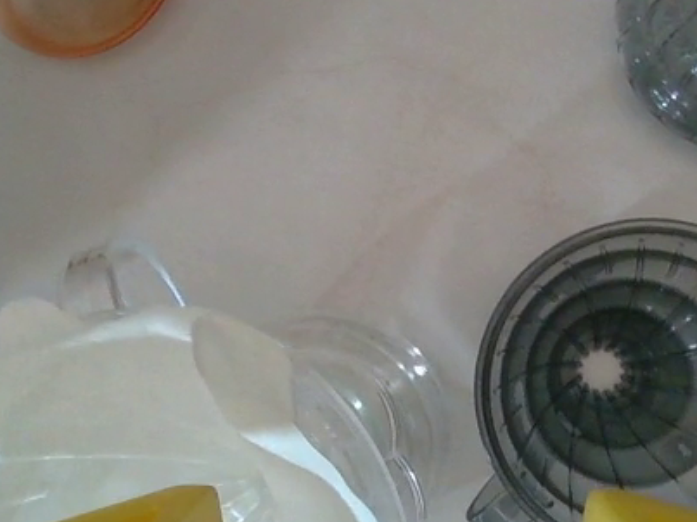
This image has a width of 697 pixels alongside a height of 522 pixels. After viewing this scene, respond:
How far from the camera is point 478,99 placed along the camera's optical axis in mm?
299

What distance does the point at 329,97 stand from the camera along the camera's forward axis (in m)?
0.31

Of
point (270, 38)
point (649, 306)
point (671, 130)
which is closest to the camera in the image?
point (649, 306)

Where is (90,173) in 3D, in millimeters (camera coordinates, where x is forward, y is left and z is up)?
(331, 122, 41)

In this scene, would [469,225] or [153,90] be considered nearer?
[469,225]

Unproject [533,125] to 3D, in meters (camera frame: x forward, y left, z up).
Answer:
(0.293, -0.081, 0.059)

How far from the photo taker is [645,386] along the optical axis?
0.26 meters

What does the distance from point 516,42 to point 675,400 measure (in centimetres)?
16.5

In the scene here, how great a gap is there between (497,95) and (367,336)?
120 mm

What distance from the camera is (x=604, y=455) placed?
0.789ft

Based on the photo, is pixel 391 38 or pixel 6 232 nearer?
pixel 391 38

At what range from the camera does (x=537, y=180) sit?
0.29m

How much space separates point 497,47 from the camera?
0.980 ft

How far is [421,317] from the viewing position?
296 mm

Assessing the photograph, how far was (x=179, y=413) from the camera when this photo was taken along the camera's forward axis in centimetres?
14.7

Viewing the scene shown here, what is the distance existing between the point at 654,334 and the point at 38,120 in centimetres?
29.6

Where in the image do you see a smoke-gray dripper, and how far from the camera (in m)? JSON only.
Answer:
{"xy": [652, 374], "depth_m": 0.261}

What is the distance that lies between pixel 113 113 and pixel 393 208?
14.2 cm
